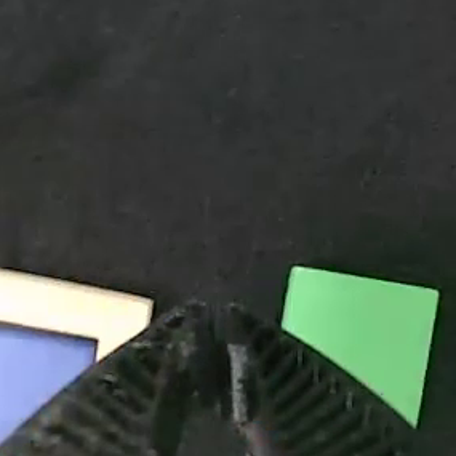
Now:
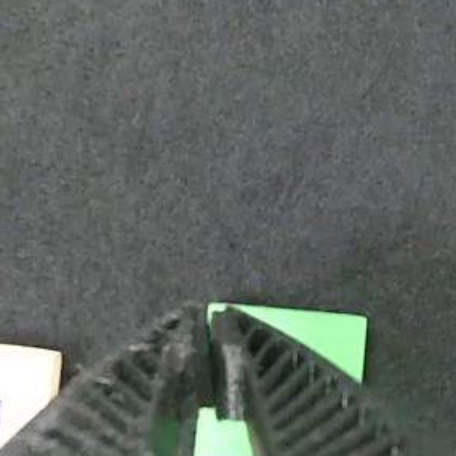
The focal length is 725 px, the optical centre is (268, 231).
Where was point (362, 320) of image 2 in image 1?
[434, 293]
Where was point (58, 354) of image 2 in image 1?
[150, 301]
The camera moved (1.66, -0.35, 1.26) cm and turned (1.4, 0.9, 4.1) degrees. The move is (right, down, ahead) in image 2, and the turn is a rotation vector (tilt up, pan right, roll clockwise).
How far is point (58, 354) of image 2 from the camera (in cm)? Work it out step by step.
In image 1: (150, 301)
Lens distortion: small
With the camera's turn undone = (150, 301) rotated by (-1.4, -0.9, -4.1) degrees = (144, 328)
Disparity in x = 144 - 58 = 86 px
Pixels from centre = 144 - 268 = -124 px
Depth = (focal length · move right - pixels from centre · move ahead) / disparity = (725 · 1.66 - (-124) · 1.26) / 86 = (1203.5 - (-156.24)) / 86 = 1359.74 / 86 = 15.8 cm
